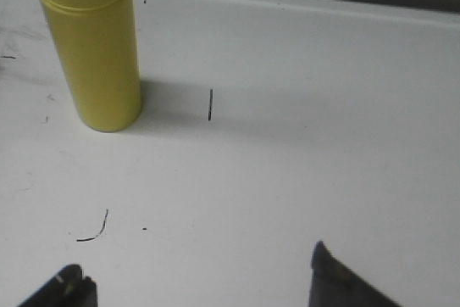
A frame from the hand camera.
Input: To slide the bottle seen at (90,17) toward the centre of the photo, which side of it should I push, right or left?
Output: Left.
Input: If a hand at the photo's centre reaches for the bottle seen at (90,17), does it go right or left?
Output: Left.
